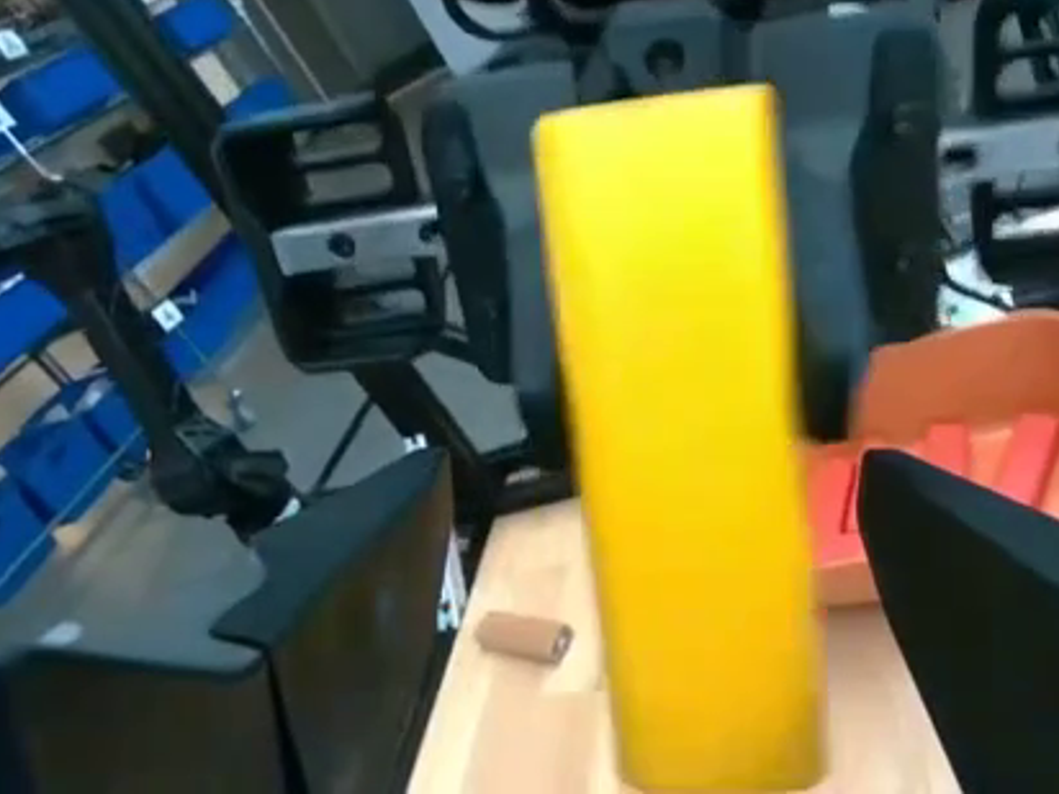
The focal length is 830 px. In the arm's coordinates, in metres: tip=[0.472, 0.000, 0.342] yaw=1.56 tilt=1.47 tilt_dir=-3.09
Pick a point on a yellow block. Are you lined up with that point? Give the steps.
Yellow block: at (664, 206)
Going straight down, the gripper lands at: (666, 478)
Error right in the image ≈ 0.017 m
Error up in the image ≈ -0.008 m (measured parallel to the ground, though from here the point appears above the landing spot)
Image right, in the arm's axes = (cos(yaw), sin(yaw)) = (cos(1.56), sin(1.56)) = (0.011, 1.000)
Image up, in the arm's axes = (-sin(yaw), cos(yaw)) = (-1.000, 0.011)
Move = error right × image right + error up × image up = 0.017 × (0.011, 1.000) + (-0.008) × (-1.000, 0.011) = (0.008, 0.017) m
Target = tip + move = (0.472, 0.000) + (0.008, 0.017) = (0.480, 0.017) m
Length of the move = √(0.008² + 0.017²) = 0.019 m
Lined up (within 0.02 m)? 0.019 < 0.02, so yes
